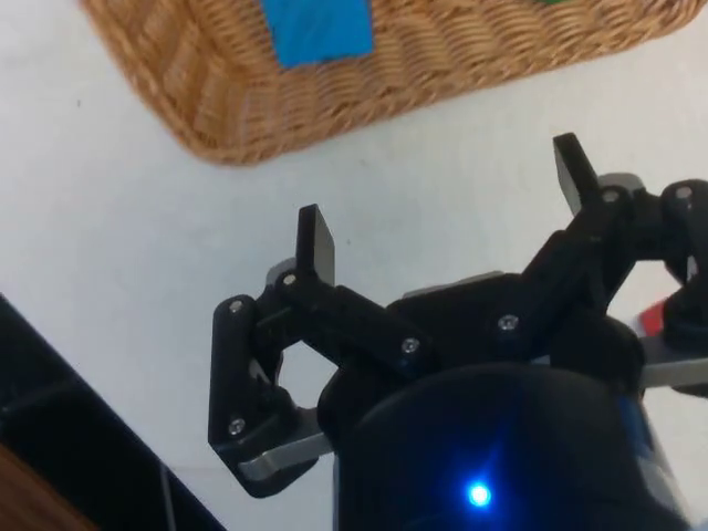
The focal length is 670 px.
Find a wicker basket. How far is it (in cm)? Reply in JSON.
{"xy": [221, 105], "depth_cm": 39.9}
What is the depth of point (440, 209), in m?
0.48
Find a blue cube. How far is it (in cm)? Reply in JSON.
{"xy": [319, 29], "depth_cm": 33.3}
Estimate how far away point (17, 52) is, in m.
0.42
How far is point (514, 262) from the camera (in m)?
0.51
